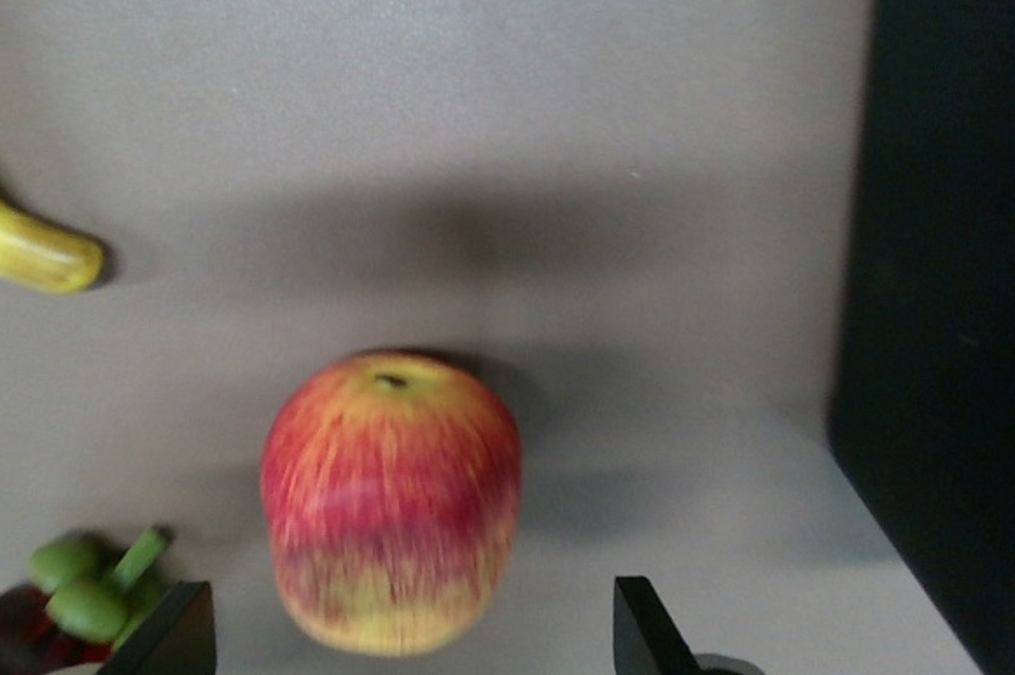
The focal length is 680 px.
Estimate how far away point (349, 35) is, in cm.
16.8
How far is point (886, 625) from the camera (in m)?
0.237
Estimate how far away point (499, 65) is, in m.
0.170
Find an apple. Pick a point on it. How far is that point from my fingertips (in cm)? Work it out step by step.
Where the fingertips would meet: pixel (417, 594), depth ≈ 16.4 cm
Apple: pixel (391, 466), depth ≈ 15.0 cm
Ahead = object depth - fingertip depth = 15.0 - 16.4 = -1.4 cm
Right of the fingertips ≈ -0.5 cm
Down from the fingertips ≈ -3.4 cm
Distance = √(ahead² + right² + down²) = √((-1.4)² + (-0.5)² + (-3.4)²) = 3.7 cm
